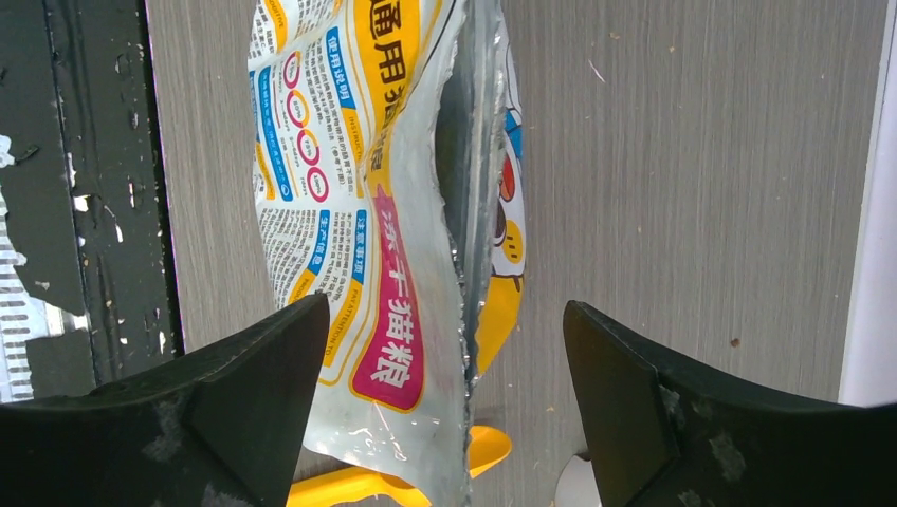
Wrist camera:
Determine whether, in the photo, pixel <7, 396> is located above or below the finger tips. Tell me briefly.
Pixel <7, 396> appears below the finger tips in the photo.
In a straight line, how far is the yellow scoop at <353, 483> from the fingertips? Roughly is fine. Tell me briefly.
About 324 mm straight-line.
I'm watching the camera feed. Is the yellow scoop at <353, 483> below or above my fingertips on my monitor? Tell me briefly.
In the image, the yellow scoop at <353, 483> is below the fingertips.
